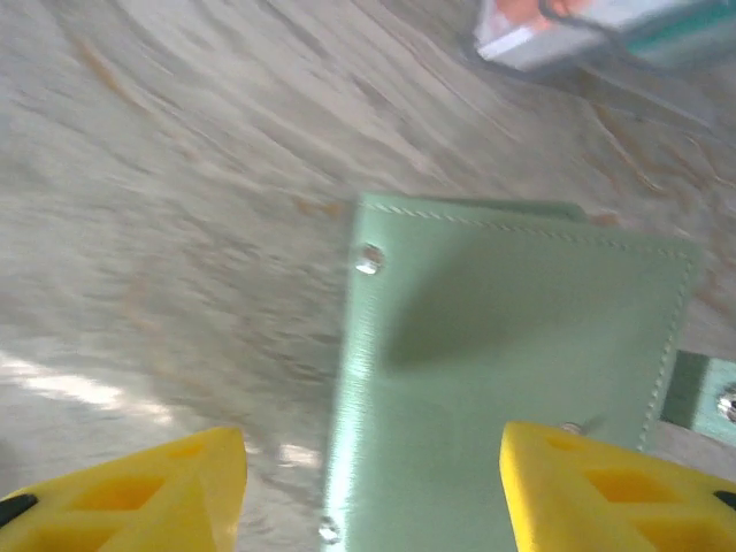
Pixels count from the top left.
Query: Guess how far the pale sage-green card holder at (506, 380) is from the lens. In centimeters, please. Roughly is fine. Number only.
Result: 11
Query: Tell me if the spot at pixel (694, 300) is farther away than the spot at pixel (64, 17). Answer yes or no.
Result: Yes
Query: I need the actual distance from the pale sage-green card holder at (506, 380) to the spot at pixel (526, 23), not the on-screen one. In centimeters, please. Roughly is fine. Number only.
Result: 8
